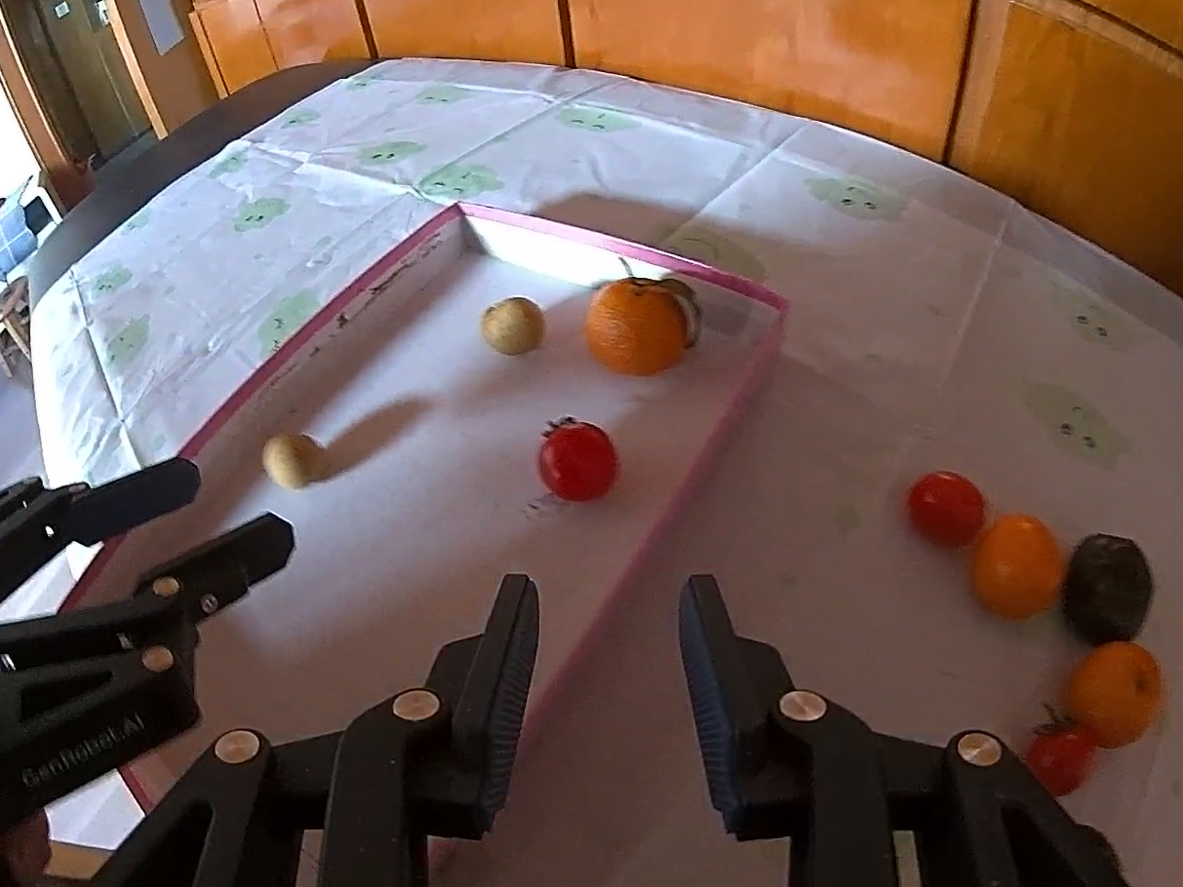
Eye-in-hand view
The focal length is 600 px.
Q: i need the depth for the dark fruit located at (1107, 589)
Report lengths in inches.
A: about 6.3 in
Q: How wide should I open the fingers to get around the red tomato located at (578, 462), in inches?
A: about 1.2 in
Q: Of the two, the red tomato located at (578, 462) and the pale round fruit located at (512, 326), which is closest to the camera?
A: the red tomato
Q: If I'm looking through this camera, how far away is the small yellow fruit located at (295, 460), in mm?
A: about 224 mm
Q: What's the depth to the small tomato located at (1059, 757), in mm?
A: about 133 mm
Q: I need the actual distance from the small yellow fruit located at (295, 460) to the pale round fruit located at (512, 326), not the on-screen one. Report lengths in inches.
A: about 4.2 in
